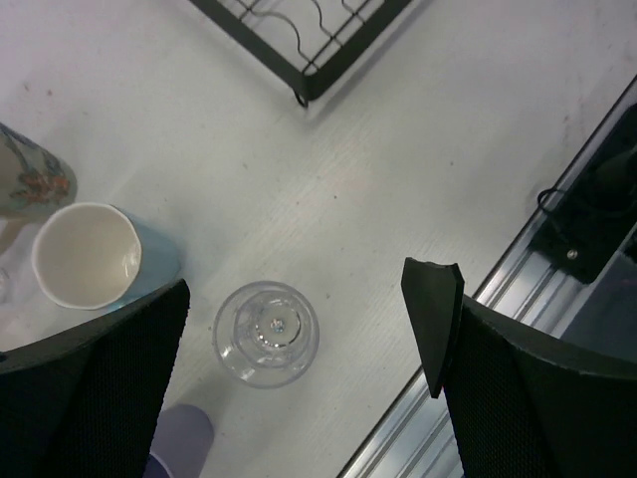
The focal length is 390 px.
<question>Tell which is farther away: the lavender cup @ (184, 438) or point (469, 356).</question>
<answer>The lavender cup @ (184, 438)</answer>
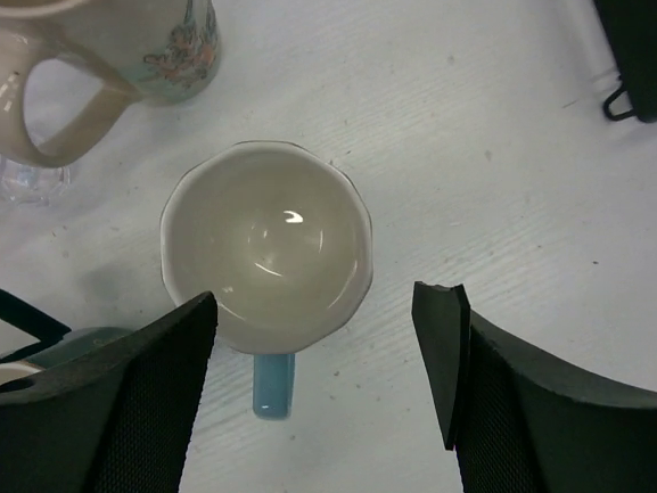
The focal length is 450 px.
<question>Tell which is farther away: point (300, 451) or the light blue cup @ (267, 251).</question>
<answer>Point (300, 451)</answer>
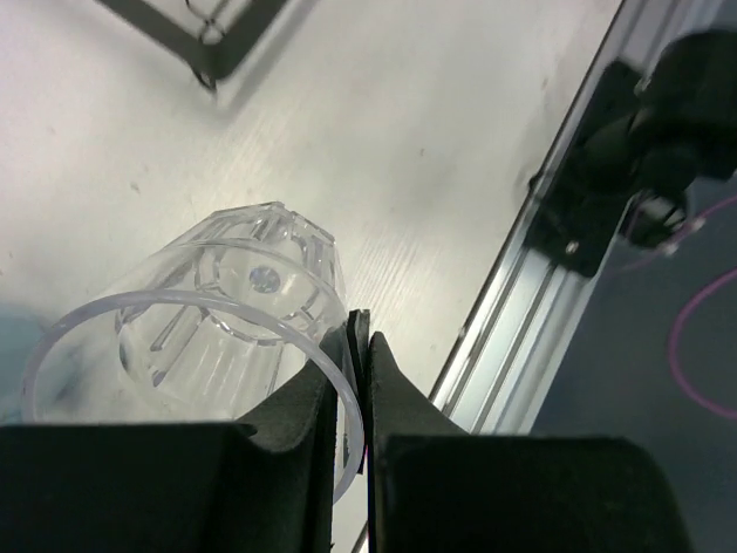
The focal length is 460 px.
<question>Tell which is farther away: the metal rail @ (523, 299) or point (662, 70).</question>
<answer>The metal rail @ (523, 299)</answer>
